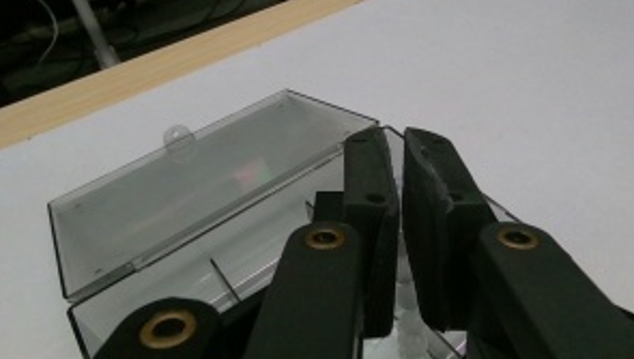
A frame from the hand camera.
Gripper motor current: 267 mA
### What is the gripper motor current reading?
The gripper motor current is 267 mA.

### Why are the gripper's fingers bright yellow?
They aren't yellow; the gripper's fingers are black.

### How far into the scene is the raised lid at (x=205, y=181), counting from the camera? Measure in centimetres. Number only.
31.5

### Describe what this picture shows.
A black gripper with two fingers is in front of an open, clear plastic box with dividers.

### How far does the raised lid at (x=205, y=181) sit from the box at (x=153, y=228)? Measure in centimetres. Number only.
4.5

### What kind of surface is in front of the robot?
A white tabletop with a wooden edge

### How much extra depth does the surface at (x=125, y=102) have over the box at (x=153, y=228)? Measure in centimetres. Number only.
10.4

